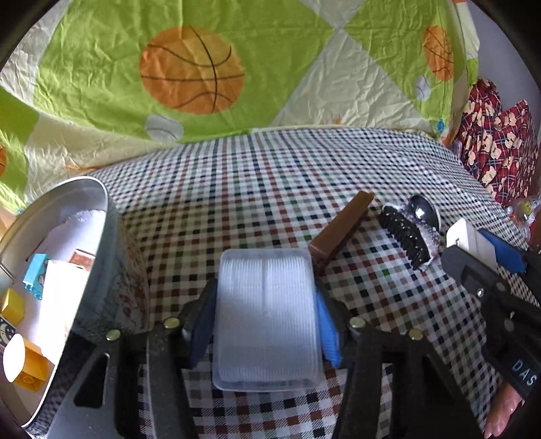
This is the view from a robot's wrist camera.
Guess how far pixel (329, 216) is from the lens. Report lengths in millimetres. That's 193 millimetres.
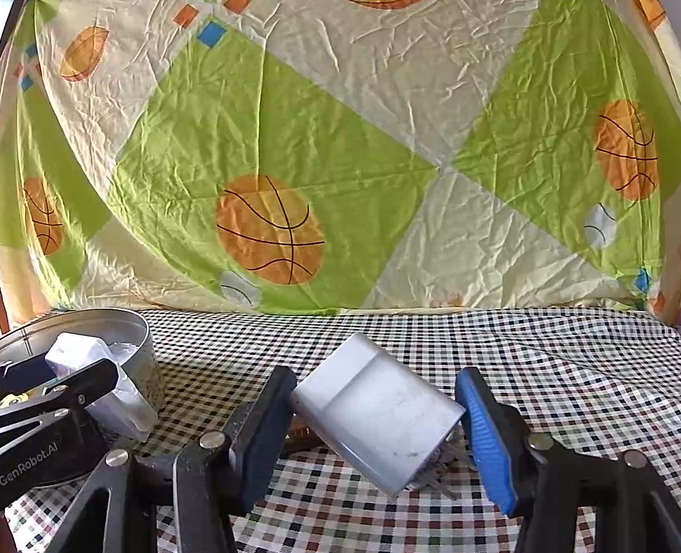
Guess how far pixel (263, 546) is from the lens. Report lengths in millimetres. That's 149 millimetres.
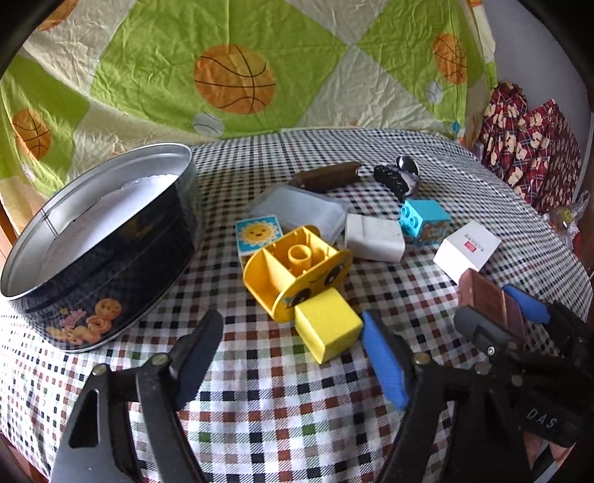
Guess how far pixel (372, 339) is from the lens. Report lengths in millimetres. That's 96 millimetres.
